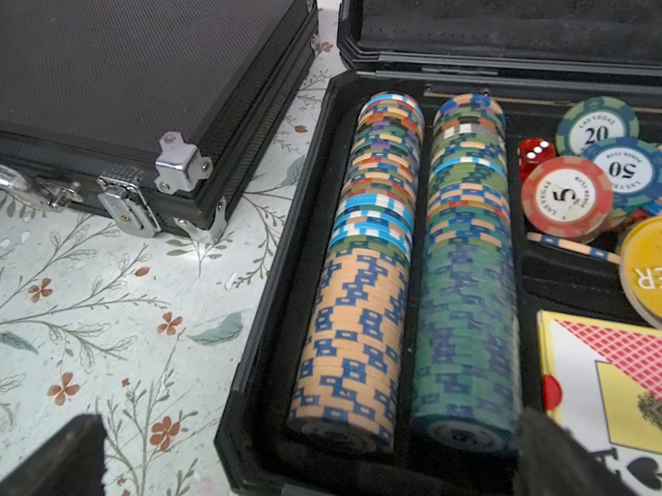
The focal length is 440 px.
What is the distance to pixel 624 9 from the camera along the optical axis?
0.251 m

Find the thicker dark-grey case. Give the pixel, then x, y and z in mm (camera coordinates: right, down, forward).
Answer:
[252, 420], at (-28, 56, 164)

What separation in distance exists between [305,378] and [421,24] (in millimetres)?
211

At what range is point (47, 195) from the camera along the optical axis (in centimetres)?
26.8

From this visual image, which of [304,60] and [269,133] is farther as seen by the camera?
[304,60]

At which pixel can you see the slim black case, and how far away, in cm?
[83,43], 28.3 cm

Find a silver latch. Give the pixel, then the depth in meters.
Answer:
[126,205], 0.239 meters

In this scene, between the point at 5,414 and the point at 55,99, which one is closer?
the point at 5,414

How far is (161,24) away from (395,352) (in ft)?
0.858

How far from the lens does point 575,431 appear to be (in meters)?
0.169

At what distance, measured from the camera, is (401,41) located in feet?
0.869

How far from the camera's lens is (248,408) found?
0.524 ft

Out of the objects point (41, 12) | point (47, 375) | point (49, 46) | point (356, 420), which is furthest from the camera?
point (41, 12)

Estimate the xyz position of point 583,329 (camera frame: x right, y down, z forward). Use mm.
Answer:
(103, 30, 190)

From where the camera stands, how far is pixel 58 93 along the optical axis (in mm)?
254

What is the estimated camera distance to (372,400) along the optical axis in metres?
0.161

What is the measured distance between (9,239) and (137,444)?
0.531 feet

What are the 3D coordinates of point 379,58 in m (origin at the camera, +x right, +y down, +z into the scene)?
(0.029, -0.109, 0.262)

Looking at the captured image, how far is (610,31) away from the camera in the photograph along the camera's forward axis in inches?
9.78
